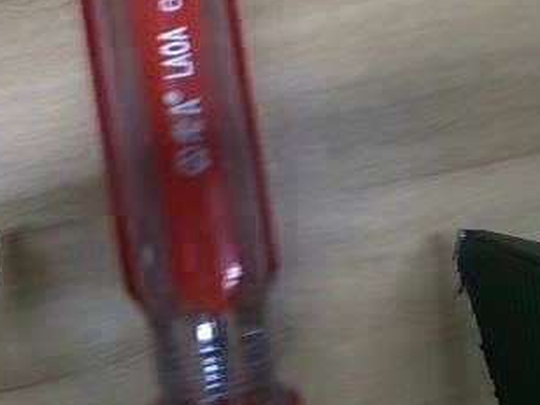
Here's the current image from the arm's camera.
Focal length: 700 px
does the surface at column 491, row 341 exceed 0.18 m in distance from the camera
nope

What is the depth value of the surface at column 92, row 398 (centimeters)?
11.0

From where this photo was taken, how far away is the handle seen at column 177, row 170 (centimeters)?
9.7

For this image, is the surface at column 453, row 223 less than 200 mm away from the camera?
yep

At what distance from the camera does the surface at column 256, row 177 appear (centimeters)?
10.2

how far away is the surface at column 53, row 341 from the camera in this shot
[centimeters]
10.9

